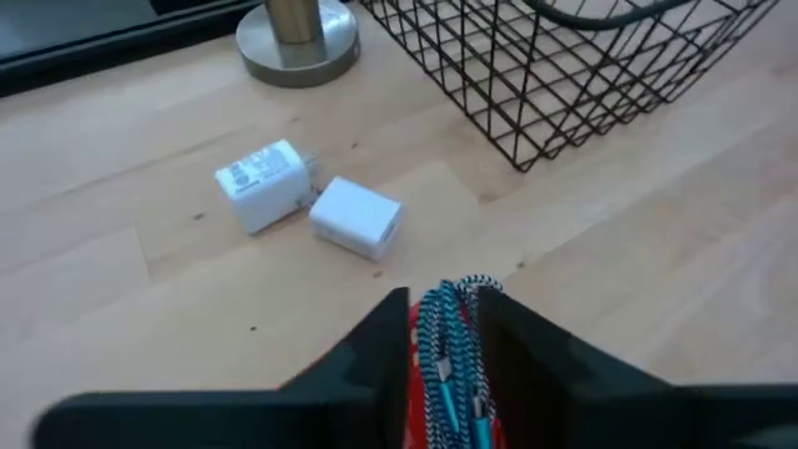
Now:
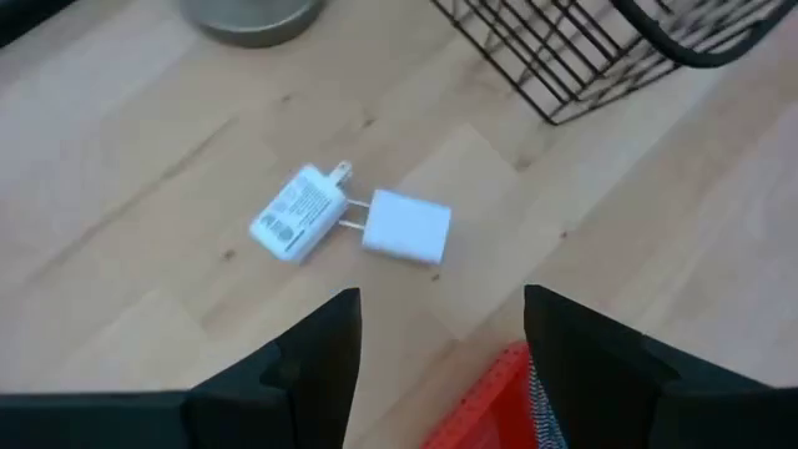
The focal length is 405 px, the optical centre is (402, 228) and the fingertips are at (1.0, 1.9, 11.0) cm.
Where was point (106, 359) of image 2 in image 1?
[52, 277]
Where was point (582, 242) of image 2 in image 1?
[542, 276]
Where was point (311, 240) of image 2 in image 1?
[263, 193]
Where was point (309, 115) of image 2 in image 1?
[309, 133]
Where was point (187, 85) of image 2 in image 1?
[224, 102]
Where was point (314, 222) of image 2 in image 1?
[270, 177]
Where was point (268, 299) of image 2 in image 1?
[214, 260]
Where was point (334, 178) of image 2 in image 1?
[303, 156]
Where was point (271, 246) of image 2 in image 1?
[227, 186]
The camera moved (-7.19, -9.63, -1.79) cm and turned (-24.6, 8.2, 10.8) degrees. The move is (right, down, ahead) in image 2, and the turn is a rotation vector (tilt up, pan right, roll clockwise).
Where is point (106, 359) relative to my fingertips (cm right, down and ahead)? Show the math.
Match in image 1: (52, 277)
Lens distortion: small
Without the rotation = (52, 277) rotated by (24.6, -8.2, -10.8) degrees = (-65, 177)
Shift in y = 177 − 359 = -182 px
Pixels from centre = 177 − 228 = -51 px
Depth = (focal length × move down − pixels from centre × move ahead) / shift = (405 × (-9.63) − (-51) × (-1.79)) / (-182) = (-3900.15 − 91.29) / (-182) = -3991.44 / (-182) = 21.9 cm
Right of the camera ≈ -16.2 cm
Down from the camera ≈ 7.2 cm
Offset = (right, down, depth) − fingertips = (-16.2, 7.2, 21.9) − (1.0, 1.9, 11.0) = (-17.2, 5.3, 10.9) cm
Between the fingers? no
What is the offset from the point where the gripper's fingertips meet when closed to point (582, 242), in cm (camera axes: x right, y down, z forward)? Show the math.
Match in image 1: (542, 276)
Lens distortion: small
Without the rotation = (542, 276) rotated by (24.6, -8.2, -10.8) degrees = (475, 77)
Shift in y = 77 − 242 = -165 px
Pixels from centre = 77 − 228 = -151 px
Depth = (focal length × move down − pixels from centre × move ahead) / shift = (405 × (-9.63) − (-151) × (-1.79)) / (-165) = (-3900.15 − 270.29) / (-165) = -4170.44 / (-165) = 25.3 cm
Right of the camera = (x − centre x) × depth / focal length = (582 − 402) × 25.3 / 405 = 11.2 cm
Down from the camera = (y − centre y) × depth / focal length = (242 − 228) × 25.3 / 405 = 0.9 cm
Offset = (right, down, depth) − fingertips = (11.2, 0.9, 25.3) − (1.0, 1.9, 11.0) = (10.2, -1.0, 14.3) cm
Between the fingers? no
